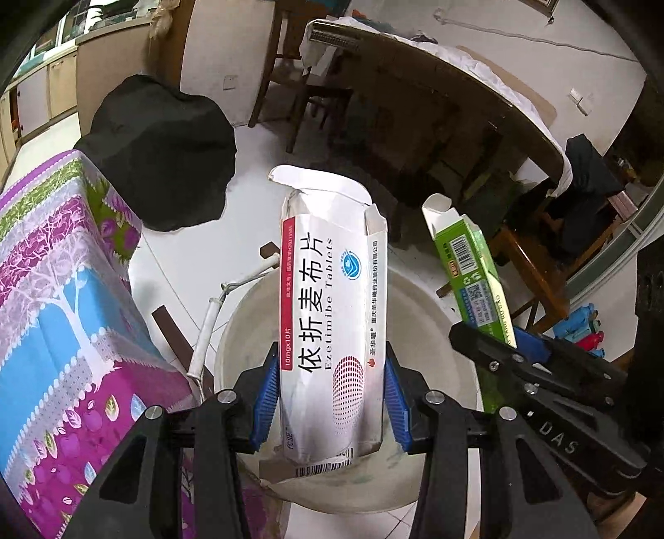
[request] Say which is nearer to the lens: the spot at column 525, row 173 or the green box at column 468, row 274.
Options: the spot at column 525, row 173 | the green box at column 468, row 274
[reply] the green box at column 468, row 274
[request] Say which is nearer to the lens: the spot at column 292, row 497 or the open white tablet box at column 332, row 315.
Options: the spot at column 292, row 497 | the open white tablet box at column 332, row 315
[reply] the open white tablet box at column 332, row 315
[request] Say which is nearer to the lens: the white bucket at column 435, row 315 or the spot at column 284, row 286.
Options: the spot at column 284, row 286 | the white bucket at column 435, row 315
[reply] the spot at column 284, row 286
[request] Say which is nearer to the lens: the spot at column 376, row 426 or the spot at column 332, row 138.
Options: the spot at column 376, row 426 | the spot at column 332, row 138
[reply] the spot at column 376, row 426
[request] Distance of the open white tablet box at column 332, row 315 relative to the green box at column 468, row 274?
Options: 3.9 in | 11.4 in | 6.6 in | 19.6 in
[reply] 3.9 in
